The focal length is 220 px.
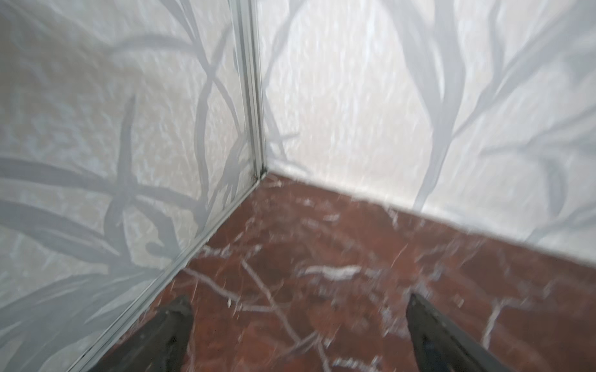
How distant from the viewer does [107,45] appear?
9.53 inches

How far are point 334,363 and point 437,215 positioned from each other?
0.353 m

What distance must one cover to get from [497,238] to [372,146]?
10.80 inches

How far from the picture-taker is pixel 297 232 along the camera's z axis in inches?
15.74

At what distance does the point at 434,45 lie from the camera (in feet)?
1.089

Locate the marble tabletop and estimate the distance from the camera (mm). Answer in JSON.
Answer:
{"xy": [325, 245], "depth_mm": 380}

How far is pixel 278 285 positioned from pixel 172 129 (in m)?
0.278

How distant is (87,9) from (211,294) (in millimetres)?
339

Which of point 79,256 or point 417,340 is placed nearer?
point 417,340

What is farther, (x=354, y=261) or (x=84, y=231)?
(x=354, y=261)

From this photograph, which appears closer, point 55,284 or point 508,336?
point 55,284

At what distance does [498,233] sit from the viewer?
1.431 feet

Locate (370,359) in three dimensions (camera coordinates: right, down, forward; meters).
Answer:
(0.085, 0.191, 0.259)

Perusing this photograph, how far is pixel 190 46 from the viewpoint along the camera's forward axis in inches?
13.12

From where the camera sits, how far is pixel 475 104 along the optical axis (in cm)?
34.9

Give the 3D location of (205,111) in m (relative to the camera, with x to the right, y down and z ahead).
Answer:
(-0.167, -0.125, 0.391)

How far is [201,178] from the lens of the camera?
42.4 cm

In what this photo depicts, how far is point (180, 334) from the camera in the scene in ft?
0.286
